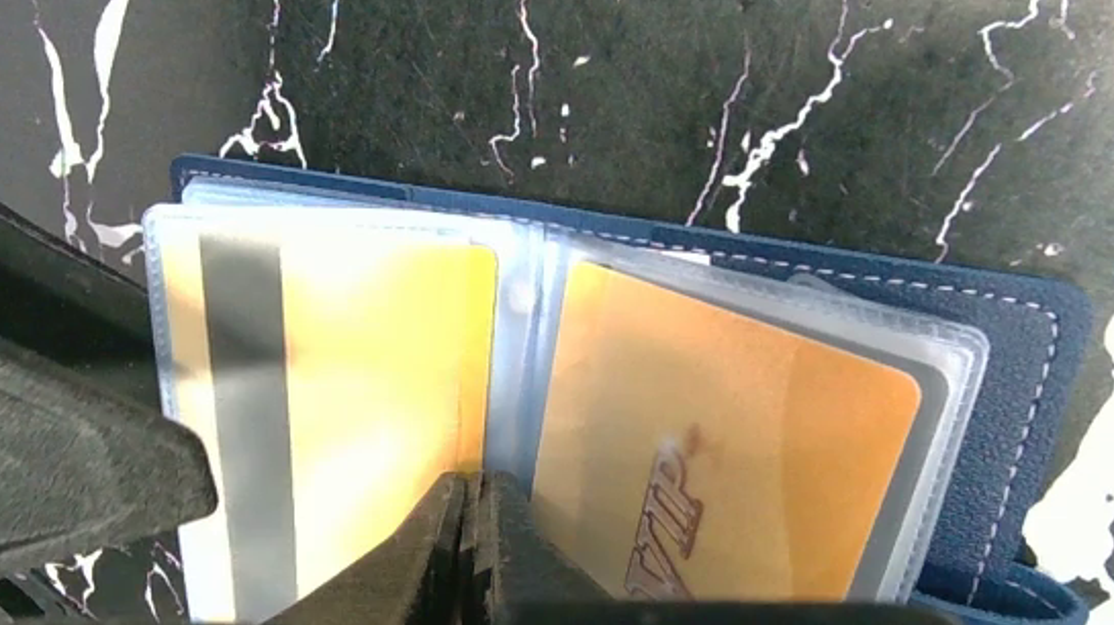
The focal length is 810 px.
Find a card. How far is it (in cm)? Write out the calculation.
Pixel: (722, 448)
Opposite edges: (546, 409), (875, 520)
Size in the image = √((875 - 546)² + (520 - 409)²) = 347 px
Real size ≈ 5.4 cm
Distance = focal length × real size / size in the image = 810 × 5.4 / 347 = 12.6 cm
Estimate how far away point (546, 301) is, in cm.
13.2
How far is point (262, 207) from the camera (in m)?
0.138
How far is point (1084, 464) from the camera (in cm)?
10.7
